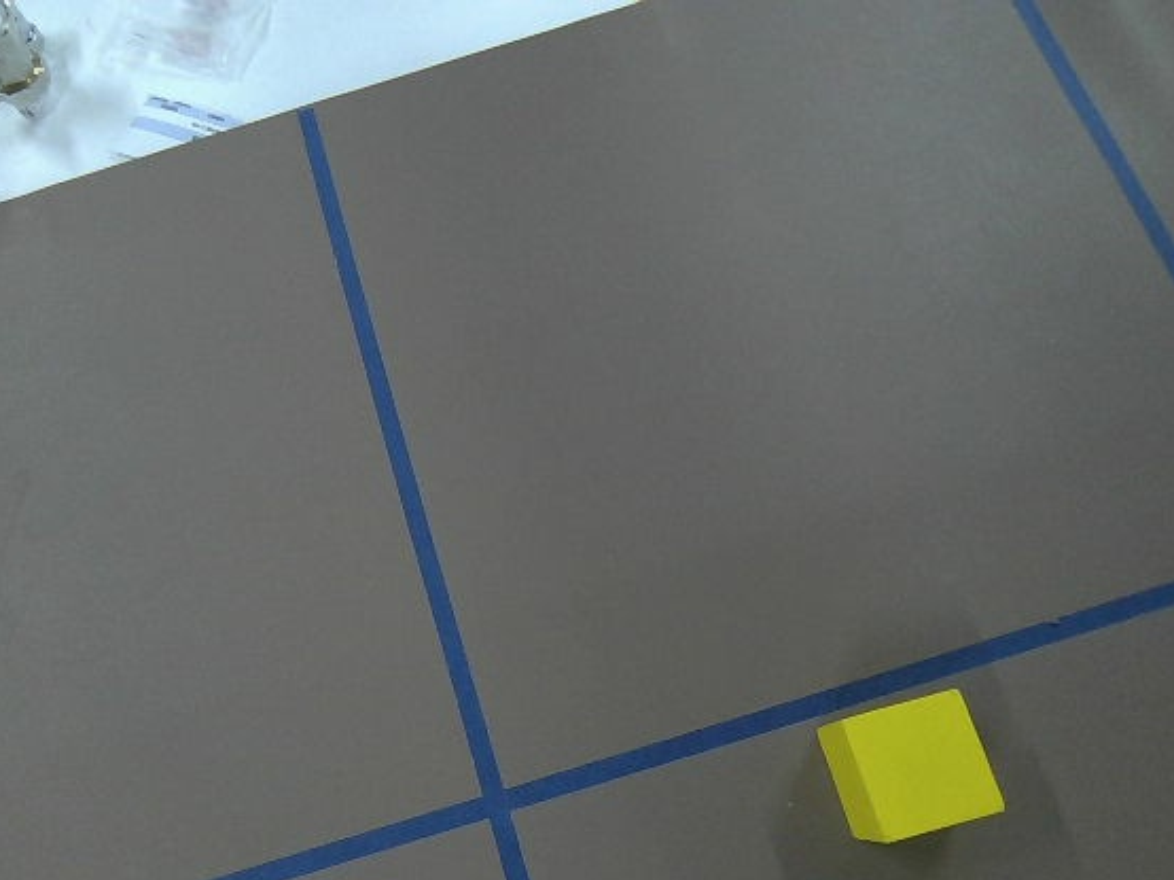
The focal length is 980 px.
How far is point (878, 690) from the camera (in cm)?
44.9
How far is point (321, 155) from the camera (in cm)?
55.9
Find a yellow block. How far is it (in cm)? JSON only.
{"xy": [908, 766], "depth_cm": 39.1}
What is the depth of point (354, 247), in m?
0.540
